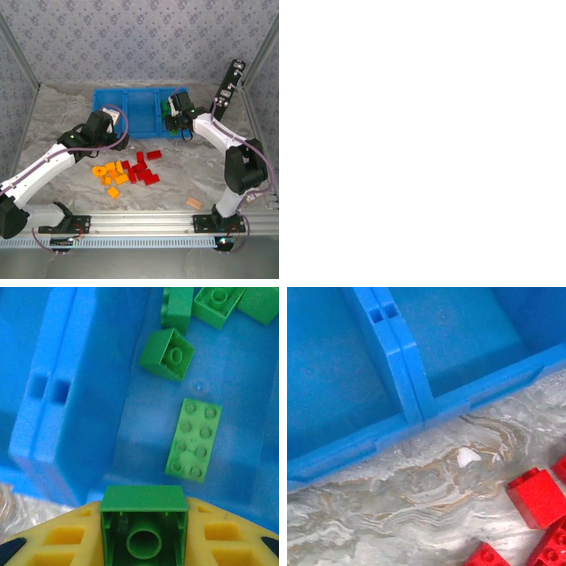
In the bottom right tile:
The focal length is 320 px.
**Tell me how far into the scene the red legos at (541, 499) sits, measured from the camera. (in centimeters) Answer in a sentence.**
From the viewpoint of this photo, the red legos at (541, 499) is 25.6 centimeters away.

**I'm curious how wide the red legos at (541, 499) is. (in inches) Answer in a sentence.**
The real-world width of the red legos at (541, 499) is close to 1.5 inches.

